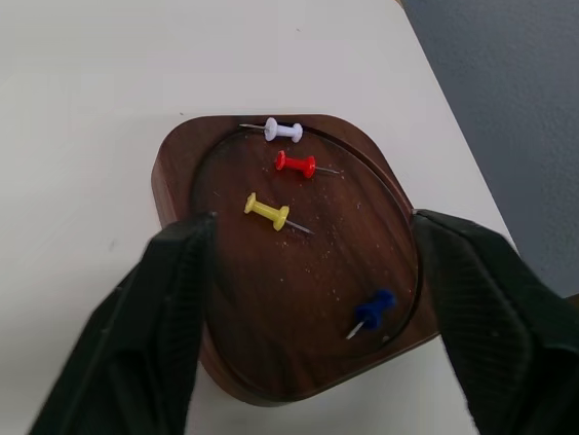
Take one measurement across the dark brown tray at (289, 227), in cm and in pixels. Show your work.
Real size ≈ 10.5 cm
Edges: (257, 115), (336, 385)
Apparent size = sqrt((336 - 257)^2 + (385 - 115)^2) = 281 px
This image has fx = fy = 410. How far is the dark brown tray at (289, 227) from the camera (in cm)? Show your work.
Distance from the camera = focal length * real size / apparent size = 410 * 10.5 / 281 = 15.3 cm
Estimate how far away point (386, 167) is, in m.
0.20
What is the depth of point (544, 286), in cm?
6.6
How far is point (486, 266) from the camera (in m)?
0.07
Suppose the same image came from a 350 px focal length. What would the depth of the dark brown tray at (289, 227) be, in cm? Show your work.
Distance from the camera = focal length * real size / apparent size = 350 * 10.5 / 281 = 13.1 cm
